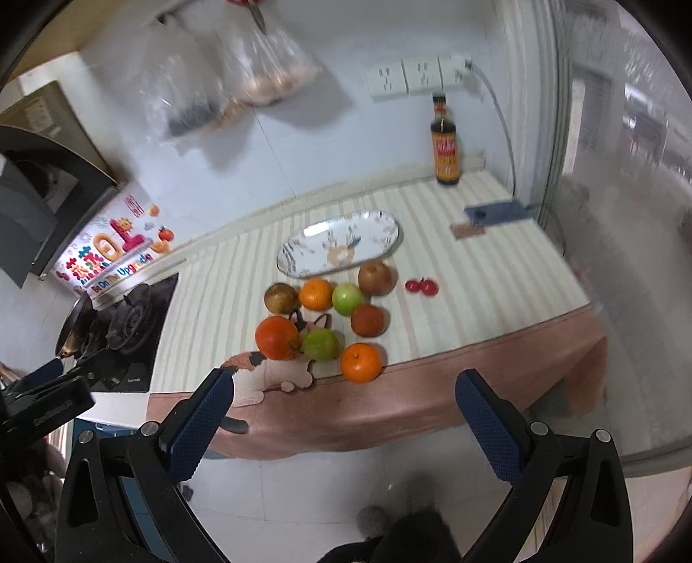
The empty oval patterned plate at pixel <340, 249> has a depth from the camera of 58.2 cm.
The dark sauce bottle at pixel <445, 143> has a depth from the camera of 52.5 cm.
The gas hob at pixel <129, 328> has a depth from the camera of 64.5 cm.
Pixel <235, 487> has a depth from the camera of 99.2 cm.
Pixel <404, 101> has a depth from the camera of 49.6 cm.
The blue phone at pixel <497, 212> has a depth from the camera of 52.2 cm.
